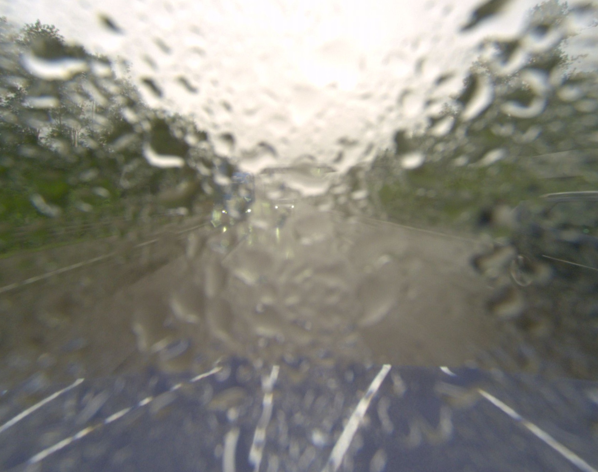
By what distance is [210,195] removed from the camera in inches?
2424

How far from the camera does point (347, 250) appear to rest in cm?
996

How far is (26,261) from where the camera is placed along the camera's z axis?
9910 mm

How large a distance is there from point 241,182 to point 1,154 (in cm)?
3036

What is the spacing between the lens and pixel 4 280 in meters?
7.41

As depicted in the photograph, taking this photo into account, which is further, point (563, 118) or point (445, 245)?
point (563, 118)

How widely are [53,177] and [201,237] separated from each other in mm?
35629

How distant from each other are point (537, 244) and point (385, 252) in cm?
488

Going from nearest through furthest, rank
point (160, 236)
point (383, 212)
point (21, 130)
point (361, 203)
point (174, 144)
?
point (160, 236), point (383, 212), point (361, 203), point (21, 130), point (174, 144)

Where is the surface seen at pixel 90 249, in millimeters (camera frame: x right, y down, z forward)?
(-8102, 492, 12225)

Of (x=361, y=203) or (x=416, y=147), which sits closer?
(x=361, y=203)

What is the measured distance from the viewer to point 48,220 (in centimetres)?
1690

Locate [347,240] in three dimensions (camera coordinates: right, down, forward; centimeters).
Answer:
(174, 10, 1237)

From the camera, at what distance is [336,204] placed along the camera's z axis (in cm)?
4220

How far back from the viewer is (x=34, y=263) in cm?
957

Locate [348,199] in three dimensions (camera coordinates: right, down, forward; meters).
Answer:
(5.50, -4.30, 37.31)

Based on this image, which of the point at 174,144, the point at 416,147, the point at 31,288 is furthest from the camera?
the point at 416,147

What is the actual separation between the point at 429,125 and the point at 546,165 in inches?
2411

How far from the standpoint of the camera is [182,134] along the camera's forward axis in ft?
207

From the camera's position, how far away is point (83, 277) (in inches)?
293

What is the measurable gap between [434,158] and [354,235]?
66.8 m

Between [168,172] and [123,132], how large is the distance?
7.09 m

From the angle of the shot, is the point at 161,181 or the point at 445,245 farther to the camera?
the point at 161,181
